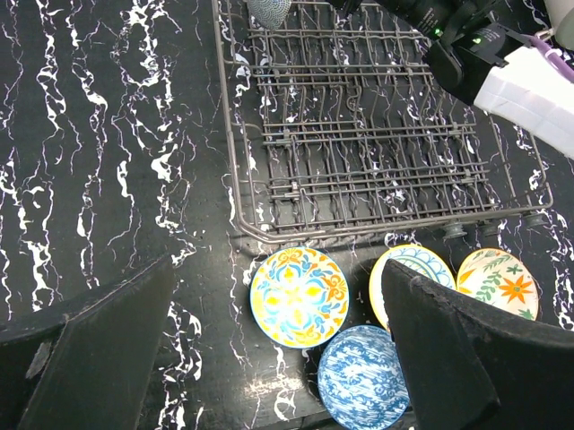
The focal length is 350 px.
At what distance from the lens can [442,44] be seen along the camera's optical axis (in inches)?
15.17

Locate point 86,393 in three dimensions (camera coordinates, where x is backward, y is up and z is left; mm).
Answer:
(-79, -40, 44)

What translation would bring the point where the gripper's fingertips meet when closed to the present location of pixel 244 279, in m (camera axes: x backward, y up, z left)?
(-0.321, -0.063, 0.046)

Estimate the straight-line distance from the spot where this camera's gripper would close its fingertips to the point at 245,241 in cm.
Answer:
33.7

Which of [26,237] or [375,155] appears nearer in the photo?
[26,237]

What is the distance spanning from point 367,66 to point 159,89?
1.109 feet

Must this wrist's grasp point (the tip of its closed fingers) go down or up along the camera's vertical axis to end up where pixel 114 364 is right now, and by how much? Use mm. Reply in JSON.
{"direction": "down", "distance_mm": 20}

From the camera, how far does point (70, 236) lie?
44.7cm

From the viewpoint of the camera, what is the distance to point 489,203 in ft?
1.84

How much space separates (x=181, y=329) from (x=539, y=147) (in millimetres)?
658

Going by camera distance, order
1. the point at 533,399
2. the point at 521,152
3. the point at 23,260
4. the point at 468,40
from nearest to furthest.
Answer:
the point at 533,399
the point at 468,40
the point at 23,260
the point at 521,152

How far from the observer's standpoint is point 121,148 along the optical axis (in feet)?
1.59

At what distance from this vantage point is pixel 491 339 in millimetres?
74

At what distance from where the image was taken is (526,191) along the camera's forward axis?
1.907 feet

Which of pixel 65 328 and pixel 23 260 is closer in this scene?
pixel 65 328

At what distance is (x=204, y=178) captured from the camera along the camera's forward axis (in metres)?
0.49

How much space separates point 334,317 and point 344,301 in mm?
25

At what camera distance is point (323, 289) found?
465 millimetres

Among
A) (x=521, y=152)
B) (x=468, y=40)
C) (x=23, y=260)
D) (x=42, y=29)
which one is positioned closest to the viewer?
(x=468, y=40)

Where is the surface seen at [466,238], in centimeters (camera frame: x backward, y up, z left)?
(-54.0, -3.3, -28.8)

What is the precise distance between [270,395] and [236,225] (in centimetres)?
22.4

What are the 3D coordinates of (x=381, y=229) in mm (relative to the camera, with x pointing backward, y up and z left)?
(-453, -16, -131)

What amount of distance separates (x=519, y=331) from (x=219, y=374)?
1.386ft

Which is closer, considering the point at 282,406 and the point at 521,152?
the point at 282,406

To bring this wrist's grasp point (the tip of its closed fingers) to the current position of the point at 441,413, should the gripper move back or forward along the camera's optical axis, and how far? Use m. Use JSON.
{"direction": "back", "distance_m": 0.054}

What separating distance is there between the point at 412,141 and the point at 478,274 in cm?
22.9

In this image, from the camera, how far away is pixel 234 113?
0.53m
